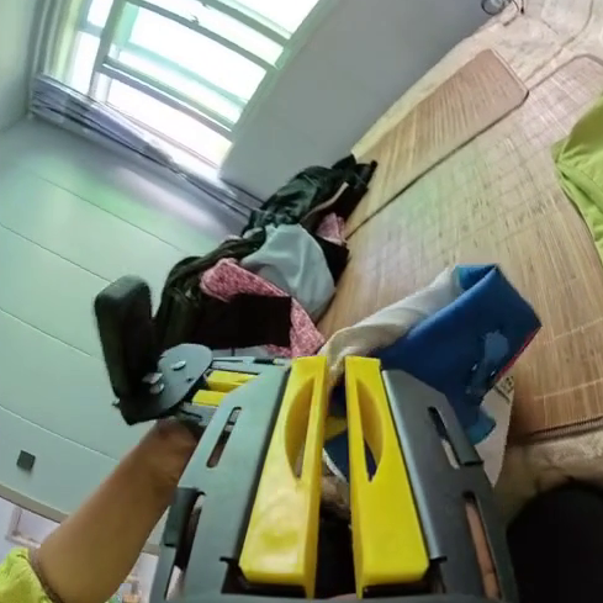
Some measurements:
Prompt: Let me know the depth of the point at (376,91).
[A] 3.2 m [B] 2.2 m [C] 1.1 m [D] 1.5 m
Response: [B] 2.2 m

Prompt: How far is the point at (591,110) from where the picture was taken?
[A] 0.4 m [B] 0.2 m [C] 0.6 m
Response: [A] 0.4 m

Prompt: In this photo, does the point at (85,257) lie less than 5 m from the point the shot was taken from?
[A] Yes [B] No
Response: [A] Yes

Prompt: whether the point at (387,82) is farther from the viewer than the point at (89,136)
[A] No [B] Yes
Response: [A] No

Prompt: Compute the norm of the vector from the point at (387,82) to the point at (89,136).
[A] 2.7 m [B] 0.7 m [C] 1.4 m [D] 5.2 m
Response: [A] 2.7 m

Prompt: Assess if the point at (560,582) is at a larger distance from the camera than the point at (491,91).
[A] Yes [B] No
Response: [B] No

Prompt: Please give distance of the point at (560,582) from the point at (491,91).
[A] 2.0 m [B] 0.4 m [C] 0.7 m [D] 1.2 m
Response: [D] 1.2 m

